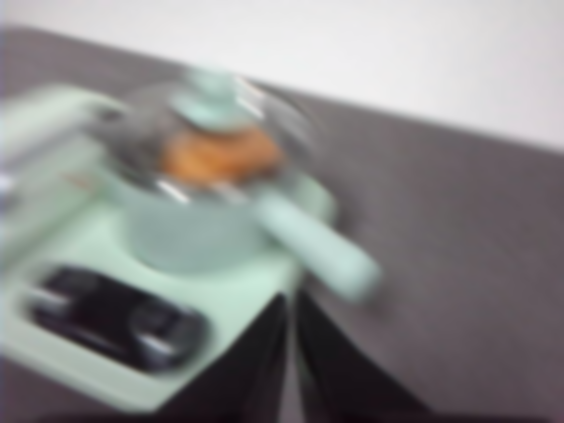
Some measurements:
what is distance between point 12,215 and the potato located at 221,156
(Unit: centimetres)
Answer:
15.5 centimetres
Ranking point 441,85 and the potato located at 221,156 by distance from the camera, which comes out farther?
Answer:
point 441,85
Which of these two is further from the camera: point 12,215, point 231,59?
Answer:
point 231,59
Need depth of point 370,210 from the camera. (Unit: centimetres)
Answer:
47.0 centimetres
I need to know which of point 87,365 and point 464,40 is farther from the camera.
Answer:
point 464,40
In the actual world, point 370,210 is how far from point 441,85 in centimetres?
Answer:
28.7 centimetres
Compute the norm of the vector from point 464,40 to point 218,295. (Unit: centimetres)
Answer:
51.8 centimetres
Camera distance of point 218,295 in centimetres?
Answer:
29.2 centimetres
